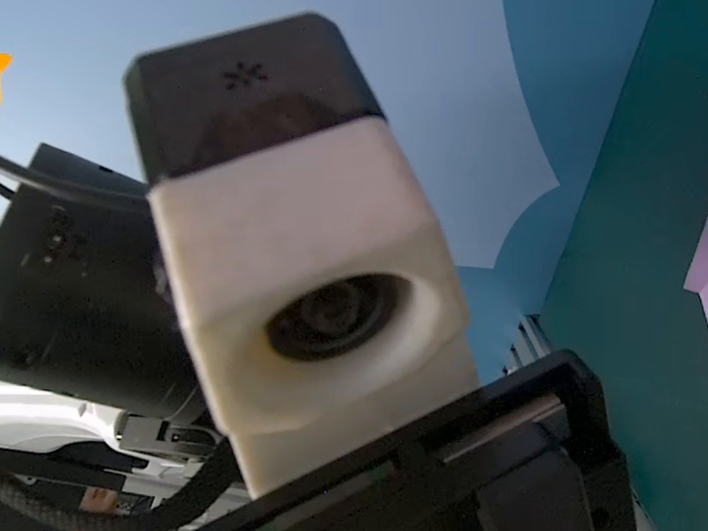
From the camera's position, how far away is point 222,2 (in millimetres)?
715

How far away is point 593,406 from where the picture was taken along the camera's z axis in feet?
0.475

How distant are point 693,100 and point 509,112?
0.229m

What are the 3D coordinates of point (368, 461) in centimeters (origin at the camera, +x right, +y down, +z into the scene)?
(0.4, 3.6, 13.7)

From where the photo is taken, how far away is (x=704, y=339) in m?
0.428

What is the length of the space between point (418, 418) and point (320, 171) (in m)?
0.065

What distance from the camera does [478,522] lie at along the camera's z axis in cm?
13.4

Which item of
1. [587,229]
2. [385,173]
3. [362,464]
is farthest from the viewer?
[587,229]

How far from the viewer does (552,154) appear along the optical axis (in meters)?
0.731

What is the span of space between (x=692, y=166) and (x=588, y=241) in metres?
0.193

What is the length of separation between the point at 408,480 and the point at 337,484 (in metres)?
0.014

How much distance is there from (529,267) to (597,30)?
262 millimetres

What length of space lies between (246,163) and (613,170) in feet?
2.111

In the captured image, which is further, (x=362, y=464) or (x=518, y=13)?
(x=518, y=13)

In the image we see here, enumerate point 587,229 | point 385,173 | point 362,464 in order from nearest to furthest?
1. point 385,173
2. point 362,464
3. point 587,229

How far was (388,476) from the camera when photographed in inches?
5.34

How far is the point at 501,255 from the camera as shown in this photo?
77.0 cm

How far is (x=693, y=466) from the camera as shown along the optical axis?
0.406 meters

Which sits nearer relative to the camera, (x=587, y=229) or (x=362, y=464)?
(x=362, y=464)

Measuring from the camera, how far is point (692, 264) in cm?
42.9

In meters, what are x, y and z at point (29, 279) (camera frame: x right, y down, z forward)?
(-0.071, 0.003, 0.183)

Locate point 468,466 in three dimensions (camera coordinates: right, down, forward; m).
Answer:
(0.024, 0.038, 0.133)
